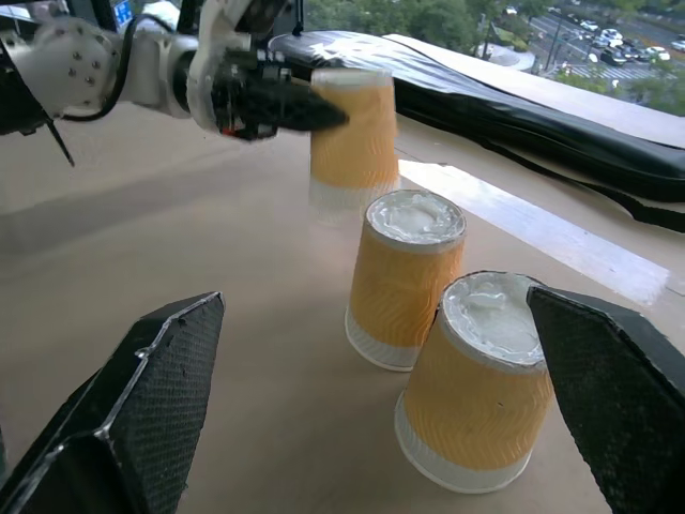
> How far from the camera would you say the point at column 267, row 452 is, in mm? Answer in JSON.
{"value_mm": 203}
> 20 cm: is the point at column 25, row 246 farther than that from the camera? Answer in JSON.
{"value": true}
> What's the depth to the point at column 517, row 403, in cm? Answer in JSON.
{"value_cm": 16.3}
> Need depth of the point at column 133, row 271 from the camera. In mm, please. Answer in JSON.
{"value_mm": 303}
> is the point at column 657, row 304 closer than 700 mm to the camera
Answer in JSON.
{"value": true}
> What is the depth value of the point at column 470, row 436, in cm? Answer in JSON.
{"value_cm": 17.8}
